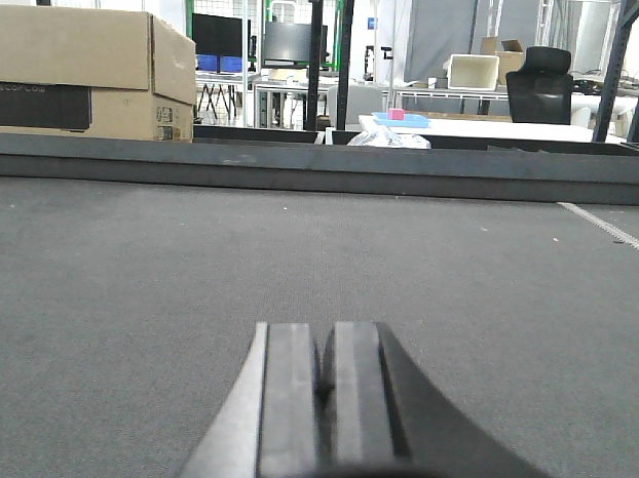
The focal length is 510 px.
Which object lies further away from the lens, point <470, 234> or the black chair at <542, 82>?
the black chair at <542, 82>

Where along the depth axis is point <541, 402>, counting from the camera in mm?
approximately 384 mm

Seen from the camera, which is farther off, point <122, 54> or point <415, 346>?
point <122, 54>

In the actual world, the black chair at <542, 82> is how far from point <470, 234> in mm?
approximately 2316 mm

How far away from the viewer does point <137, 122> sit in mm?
approximately 901 mm

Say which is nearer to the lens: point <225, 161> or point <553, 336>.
point <553, 336>

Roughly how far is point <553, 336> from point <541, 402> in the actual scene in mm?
approximately 105 mm

